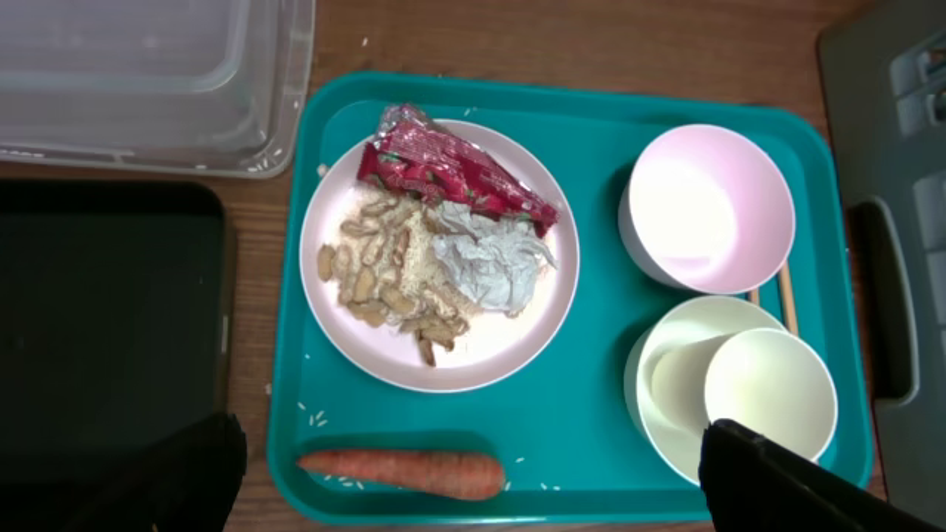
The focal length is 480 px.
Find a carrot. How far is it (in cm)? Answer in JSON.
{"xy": [461, 475], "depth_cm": 29.1}
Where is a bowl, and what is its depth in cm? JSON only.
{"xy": [707, 207], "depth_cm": 36.5}
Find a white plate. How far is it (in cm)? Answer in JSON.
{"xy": [500, 345], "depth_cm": 32.8}
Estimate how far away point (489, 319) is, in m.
0.330
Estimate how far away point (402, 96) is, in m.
0.357
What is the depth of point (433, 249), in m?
0.325
